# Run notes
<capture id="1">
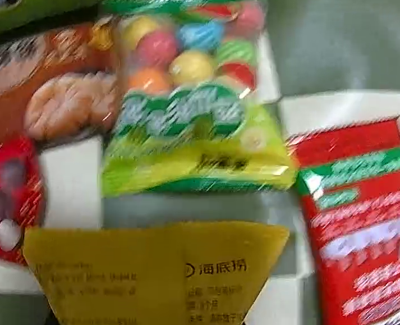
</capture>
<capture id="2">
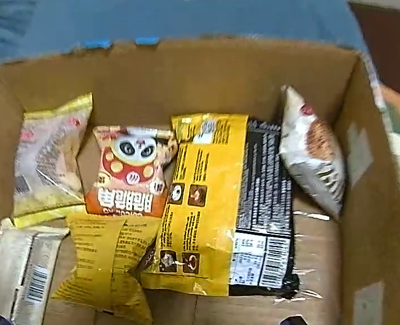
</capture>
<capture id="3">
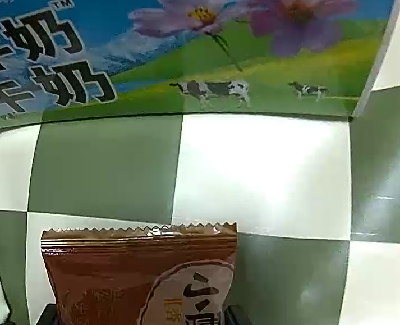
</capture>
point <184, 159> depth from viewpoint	15.6 centimeters
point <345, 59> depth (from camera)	12.0 centimeters
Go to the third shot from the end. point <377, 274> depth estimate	12.7 centimeters
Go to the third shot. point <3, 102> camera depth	15.3 centimeters
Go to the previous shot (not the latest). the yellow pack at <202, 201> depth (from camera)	26.0 centimeters
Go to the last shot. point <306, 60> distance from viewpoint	12.4 centimeters
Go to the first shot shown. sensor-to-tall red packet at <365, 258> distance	12.8 centimeters
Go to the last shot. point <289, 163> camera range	14.8 centimeters
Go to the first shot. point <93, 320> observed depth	8.4 centimeters
